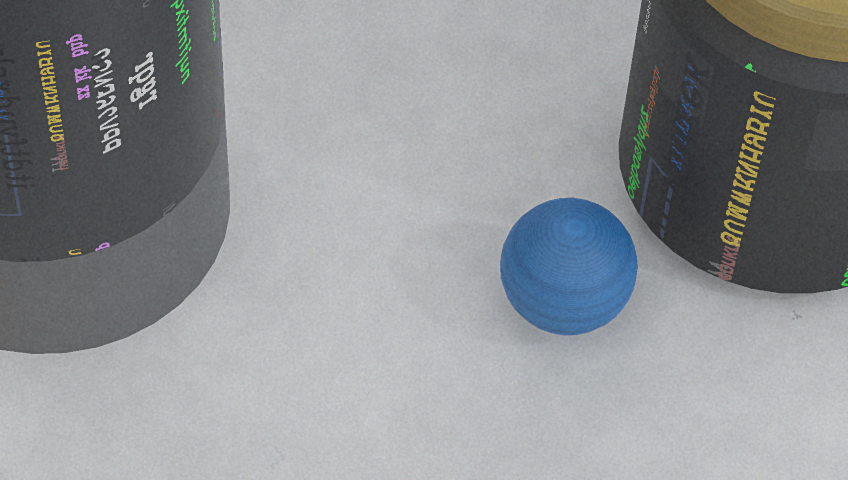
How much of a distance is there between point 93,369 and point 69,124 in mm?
89

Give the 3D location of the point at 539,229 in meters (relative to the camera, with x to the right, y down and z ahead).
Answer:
(0.027, -0.002, 0.577)

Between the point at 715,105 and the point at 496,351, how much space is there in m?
0.086

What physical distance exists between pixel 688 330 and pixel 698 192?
3.8 cm

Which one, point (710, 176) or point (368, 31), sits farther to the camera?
point (368, 31)

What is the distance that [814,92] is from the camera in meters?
0.534

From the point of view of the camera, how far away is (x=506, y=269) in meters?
0.582

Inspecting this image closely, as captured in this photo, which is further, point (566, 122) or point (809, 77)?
point (566, 122)

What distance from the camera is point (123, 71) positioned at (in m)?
0.513

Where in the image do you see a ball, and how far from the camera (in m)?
(568, 266), 0.572 m

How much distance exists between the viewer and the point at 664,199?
1.949 ft

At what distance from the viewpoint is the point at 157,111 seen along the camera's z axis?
53.3 cm

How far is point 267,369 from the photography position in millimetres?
589

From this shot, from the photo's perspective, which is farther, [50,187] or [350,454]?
[350,454]

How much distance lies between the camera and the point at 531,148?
0.629m

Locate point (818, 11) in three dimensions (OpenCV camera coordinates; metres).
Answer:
(0.084, -0.049, 0.520)

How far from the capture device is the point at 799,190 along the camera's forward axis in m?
0.564

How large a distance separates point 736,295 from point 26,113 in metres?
0.190
